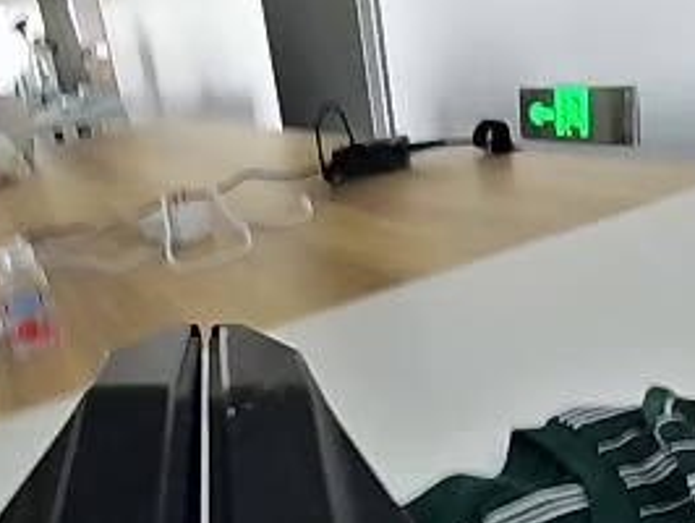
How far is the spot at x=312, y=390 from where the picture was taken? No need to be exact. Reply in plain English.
It's roughly 0.08 m from the lens.

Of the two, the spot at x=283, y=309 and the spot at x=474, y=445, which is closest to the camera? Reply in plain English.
The spot at x=474, y=445 is closer.

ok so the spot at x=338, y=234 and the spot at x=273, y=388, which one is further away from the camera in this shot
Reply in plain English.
It's the spot at x=338, y=234.

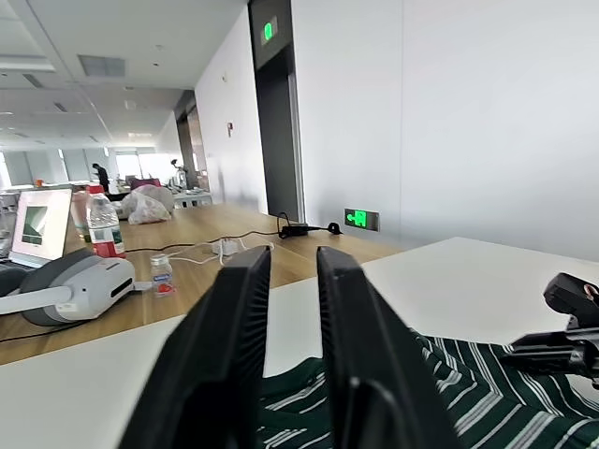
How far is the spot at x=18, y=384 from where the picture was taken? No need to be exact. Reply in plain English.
It's roughly 0.33 m from the lens.

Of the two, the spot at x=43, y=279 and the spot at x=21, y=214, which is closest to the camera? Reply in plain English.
The spot at x=43, y=279 is closer.

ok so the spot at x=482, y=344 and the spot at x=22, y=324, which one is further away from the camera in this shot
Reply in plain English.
It's the spot at x=22, y=324.

